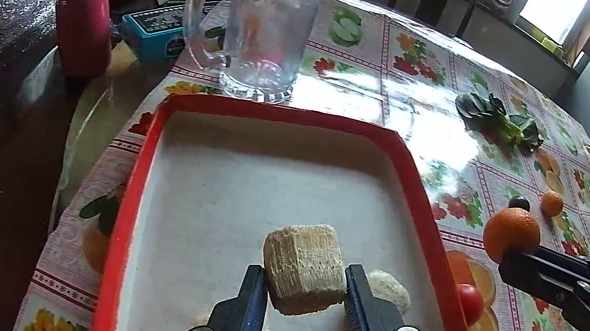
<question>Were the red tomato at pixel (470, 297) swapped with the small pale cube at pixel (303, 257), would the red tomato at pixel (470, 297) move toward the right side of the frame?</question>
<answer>no</answer>
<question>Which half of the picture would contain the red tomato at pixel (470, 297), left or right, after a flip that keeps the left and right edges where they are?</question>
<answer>right</answer>
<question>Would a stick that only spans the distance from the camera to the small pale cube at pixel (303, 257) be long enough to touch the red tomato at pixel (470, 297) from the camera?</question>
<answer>no</answer>
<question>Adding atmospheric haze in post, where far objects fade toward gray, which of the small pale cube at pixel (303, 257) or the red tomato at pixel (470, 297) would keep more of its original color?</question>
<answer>the small pale cube</answer>
